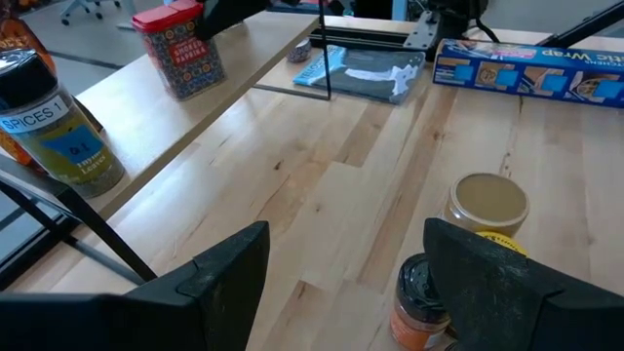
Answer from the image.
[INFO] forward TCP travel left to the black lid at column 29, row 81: 10 centimetres
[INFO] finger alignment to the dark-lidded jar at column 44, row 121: Left 19 centimetres, up 2 centimetres
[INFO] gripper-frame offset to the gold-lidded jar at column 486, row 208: Right 13 centimetres, down 5 centimetres, forward 13 centimetres
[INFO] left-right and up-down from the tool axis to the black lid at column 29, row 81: Left 19 centimetres, up 5 centimetres
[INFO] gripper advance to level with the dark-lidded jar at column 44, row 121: 11 centimetres
